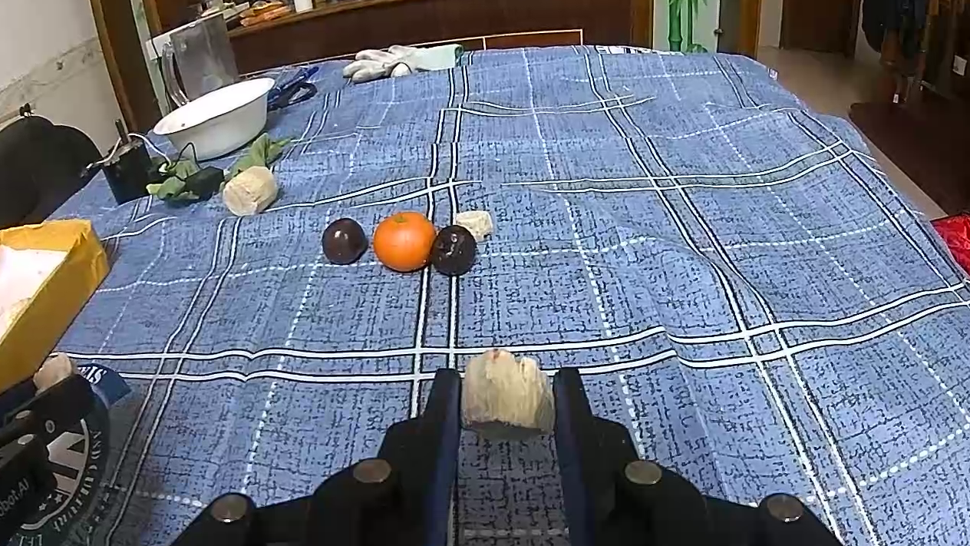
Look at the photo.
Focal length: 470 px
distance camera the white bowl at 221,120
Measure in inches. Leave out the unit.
15.7

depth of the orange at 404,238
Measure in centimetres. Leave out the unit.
25.0

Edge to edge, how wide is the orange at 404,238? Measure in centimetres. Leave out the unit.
3.3

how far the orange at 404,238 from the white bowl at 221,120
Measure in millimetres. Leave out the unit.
303

